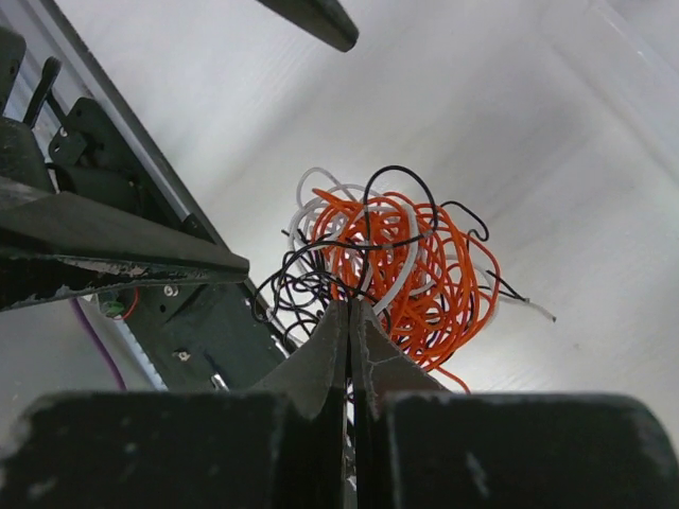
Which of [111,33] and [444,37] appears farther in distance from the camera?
[111,33]

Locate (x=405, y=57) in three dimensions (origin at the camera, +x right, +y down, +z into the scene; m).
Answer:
(0.041, -0.122, 0.283)

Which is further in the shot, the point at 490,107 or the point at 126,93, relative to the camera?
the point at 126,93

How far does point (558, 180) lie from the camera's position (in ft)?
0.824

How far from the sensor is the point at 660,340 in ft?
0.772

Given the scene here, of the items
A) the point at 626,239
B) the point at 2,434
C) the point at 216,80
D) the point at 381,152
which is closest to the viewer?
the point at 626,239

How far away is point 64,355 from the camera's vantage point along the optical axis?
43.9 cm

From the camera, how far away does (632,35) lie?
0.648ft

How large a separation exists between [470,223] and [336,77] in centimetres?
13.0

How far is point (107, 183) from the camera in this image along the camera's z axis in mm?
349

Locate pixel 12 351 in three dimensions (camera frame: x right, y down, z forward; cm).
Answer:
(-33.3, 9.9, 47.4)

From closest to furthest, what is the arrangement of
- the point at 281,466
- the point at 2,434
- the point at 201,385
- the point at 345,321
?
the point at 281,466, the point at 345,321, the point at 201,385, the point at 2,434

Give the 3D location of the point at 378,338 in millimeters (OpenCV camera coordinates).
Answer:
(9, 19, 106)

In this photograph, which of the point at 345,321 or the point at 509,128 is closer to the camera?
the point at 345,321

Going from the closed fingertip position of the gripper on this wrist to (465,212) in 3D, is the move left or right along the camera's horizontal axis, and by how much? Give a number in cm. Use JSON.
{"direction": "right", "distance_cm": 7.3}

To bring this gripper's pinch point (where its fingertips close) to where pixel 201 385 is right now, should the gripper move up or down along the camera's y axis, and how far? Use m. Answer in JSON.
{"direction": "down", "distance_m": 0.087}

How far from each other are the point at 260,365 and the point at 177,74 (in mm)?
233

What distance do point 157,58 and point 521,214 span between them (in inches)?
11.85

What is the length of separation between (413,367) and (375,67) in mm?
247

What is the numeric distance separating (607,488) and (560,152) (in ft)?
0.835

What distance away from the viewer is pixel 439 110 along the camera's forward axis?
276 mm

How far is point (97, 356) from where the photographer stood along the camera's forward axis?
0.419 metres

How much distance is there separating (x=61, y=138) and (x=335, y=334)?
400 mm

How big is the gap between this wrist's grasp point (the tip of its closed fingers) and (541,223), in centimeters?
15.9

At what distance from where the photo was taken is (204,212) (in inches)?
14.26

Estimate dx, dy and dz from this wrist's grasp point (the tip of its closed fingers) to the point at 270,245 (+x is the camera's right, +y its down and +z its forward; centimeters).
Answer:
(-5.3, -2.4, 18.6)

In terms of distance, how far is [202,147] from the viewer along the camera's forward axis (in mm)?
355
